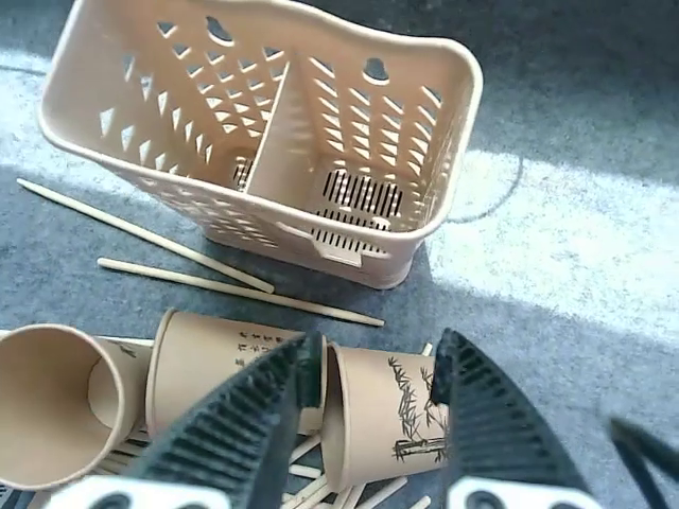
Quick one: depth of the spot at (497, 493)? Roughly 2.9 inches.
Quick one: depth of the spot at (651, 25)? Roughly 13.4 inches.
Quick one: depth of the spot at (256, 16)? Roughly 7.1 inches.
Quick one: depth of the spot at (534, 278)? Roughly 12.2 inches.
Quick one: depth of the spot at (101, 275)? Roughly 12.5 inches.
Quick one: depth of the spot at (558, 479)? Roughly 3.1 inches.
